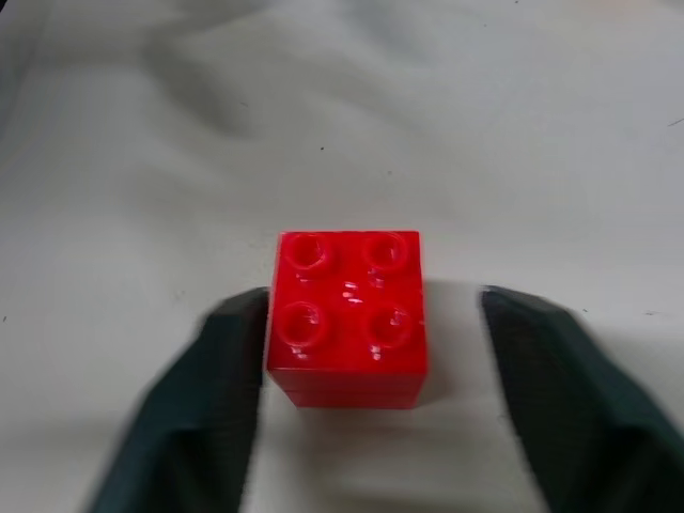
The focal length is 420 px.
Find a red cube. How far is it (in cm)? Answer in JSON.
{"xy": [347, 347], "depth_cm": 8.5}
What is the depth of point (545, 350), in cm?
7.4
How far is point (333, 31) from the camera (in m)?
0.189
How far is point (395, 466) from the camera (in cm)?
10.2
